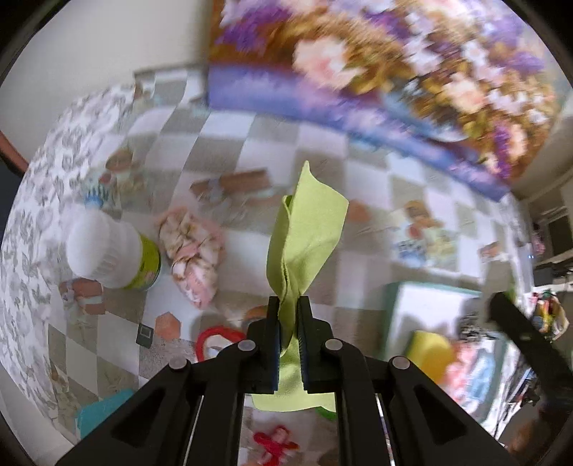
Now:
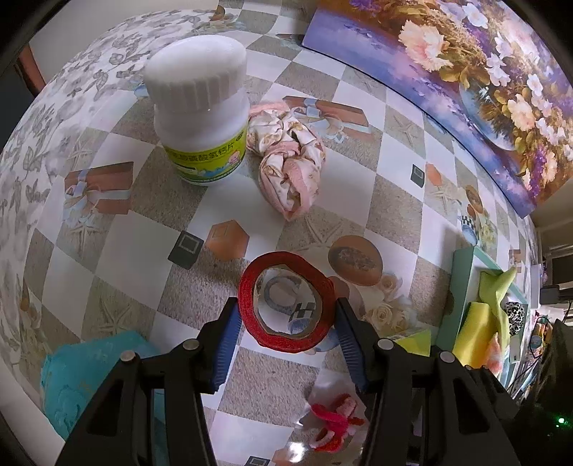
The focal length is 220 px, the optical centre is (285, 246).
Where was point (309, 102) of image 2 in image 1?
[213, 183]
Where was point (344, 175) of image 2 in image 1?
[247, 252]
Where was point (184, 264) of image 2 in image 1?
[146, 345]
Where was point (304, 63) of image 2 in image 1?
[210, 133]
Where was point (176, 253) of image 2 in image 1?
[139, 338]
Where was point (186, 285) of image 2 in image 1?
[151, 358]
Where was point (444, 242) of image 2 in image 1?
[370, 283]
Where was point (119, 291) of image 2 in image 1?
[114, 365]
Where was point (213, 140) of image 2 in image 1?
[125, 281]
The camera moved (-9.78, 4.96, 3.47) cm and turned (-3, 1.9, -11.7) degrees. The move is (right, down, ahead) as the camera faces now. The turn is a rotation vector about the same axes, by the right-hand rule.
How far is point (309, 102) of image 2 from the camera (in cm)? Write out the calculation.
Match in image 1: (213, 183)
Lens distortion: too large to triangulate
Depth by eye: about 19.2 cm
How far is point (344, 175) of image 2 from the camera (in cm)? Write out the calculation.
Match in image 1: (247, 252)
Lens distortion: small
Without the rotation = (247, 252) rotated by (3, -1.9, 11.7) degrees = (240, 232)
Disparity in x = 240 - 344 = -104 px
Pixels from centre = 240 - 285 = -45 px
Depth = (focal length * move right - pixels from centre * move ahead) / disparity = (220 * (-9.78) - (-45) * 3.47) / (-104) = (-2151.6 - (-156.15)) / (-104) = -1995.45 / (-104) = 19.2 cm
